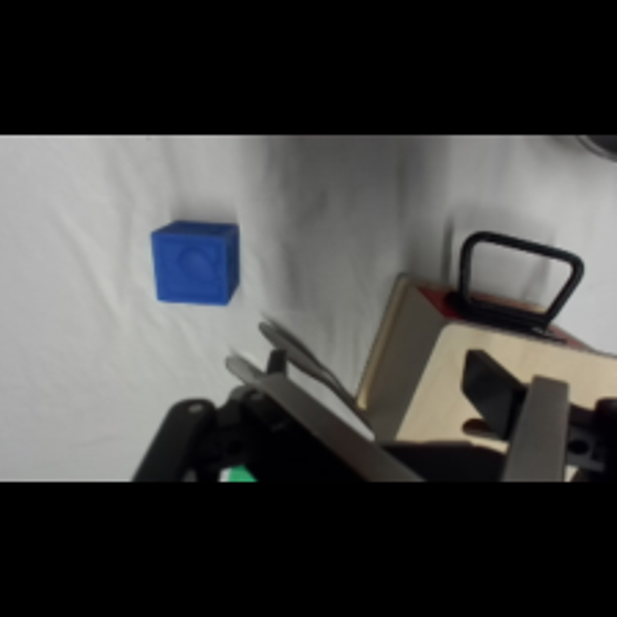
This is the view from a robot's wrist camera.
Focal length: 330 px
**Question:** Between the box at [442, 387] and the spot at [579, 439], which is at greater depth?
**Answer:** The box at [442, 387].

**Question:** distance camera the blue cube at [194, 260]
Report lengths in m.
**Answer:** 0.249 m.

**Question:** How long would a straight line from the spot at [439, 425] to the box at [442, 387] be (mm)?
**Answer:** 31 mm.

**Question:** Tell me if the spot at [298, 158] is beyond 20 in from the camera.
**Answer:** No.

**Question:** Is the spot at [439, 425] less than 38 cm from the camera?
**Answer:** Yes.

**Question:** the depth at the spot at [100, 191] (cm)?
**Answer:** 27.6 cm.

